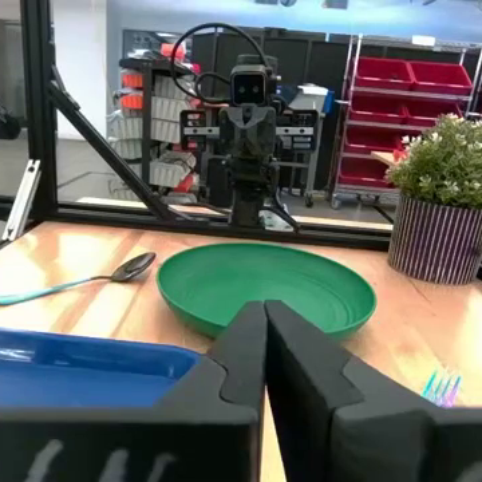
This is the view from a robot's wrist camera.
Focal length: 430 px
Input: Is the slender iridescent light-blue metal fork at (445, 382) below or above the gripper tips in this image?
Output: below
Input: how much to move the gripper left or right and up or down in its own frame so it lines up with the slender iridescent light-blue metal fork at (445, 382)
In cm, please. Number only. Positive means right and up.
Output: [19.5, -20.1]
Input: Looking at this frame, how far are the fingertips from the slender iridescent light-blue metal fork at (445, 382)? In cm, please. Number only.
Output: 36.1
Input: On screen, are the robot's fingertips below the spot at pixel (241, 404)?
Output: no
